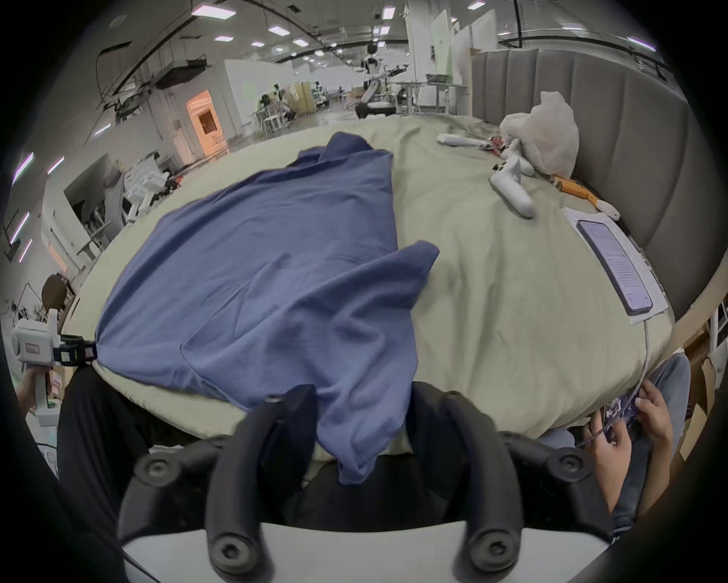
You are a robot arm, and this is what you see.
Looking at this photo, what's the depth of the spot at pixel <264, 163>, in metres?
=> 0.502 m
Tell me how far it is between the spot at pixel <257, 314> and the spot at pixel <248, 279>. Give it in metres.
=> 0.053 m
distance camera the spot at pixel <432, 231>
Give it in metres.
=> 0.220 m
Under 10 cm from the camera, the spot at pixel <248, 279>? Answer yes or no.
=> no
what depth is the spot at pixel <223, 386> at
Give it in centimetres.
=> 16.4 cm
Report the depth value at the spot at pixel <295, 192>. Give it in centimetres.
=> 31.7 cm
